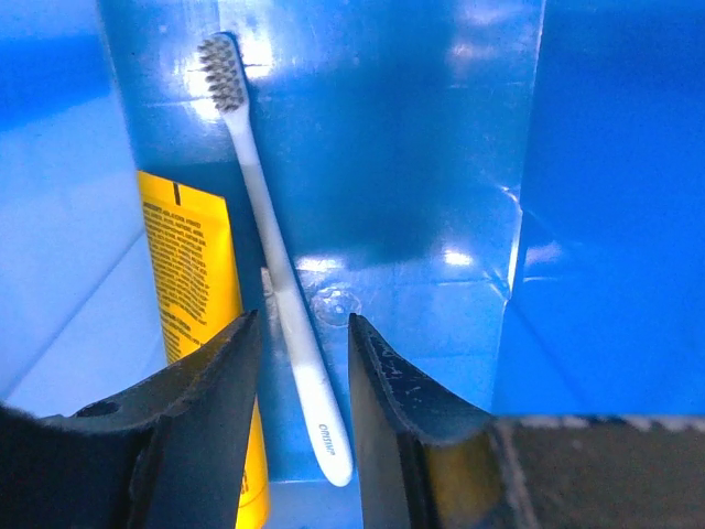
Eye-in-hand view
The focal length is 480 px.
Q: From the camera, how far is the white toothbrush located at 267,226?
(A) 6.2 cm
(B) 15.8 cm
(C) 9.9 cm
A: B
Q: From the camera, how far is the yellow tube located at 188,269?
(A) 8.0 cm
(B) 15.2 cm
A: B
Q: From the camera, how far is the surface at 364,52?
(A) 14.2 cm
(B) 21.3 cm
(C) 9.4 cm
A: A
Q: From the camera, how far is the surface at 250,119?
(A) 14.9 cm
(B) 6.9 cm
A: A
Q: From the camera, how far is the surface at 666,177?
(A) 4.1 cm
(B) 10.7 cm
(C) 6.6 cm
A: B
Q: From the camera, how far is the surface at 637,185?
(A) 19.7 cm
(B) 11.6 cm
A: B
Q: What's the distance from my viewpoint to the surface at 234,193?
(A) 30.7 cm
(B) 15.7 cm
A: B
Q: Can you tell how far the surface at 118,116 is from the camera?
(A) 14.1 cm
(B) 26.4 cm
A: A
